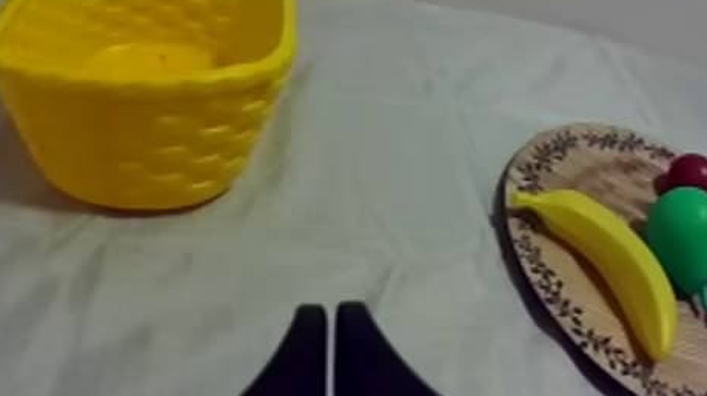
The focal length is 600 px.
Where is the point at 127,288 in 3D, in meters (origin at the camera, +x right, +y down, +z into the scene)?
(-0.131, 0.053, 0.326)

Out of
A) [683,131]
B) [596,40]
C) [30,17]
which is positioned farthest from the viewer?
[596,40]

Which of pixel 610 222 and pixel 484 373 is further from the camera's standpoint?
pixel 610 222

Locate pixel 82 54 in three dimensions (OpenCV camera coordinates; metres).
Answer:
(-0.227, -0.122, 0.455)

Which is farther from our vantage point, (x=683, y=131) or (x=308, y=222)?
(x=683, y=131)

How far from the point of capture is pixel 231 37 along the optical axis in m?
0.490

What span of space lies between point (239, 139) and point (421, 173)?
0.163 m

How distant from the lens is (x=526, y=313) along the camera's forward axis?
0.377 metres

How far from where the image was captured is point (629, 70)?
693 millimetres

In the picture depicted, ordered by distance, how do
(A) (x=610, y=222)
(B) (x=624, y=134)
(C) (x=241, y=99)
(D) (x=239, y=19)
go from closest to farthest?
(C) (x=241, y=99)
(A) (x=610, y=222)
(D) (x=239, y=19)
(B) (x=624, y=134)

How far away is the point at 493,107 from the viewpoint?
0.549 meters

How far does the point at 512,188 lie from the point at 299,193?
165mm

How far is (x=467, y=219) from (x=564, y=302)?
0.312ft

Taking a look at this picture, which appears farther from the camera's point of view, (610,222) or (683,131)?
(683,131)

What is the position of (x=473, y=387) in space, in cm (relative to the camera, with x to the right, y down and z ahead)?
(7.0, 10.9, 32.8)

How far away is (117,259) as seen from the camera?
339mm

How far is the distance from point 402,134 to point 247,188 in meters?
0.146

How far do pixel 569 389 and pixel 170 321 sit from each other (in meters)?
0.242

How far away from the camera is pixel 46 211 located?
13.83 inches

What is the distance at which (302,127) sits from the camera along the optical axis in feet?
1.537

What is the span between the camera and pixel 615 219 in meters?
0.407

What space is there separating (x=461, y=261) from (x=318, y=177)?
0.118 m

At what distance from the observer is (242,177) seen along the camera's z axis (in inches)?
16.29
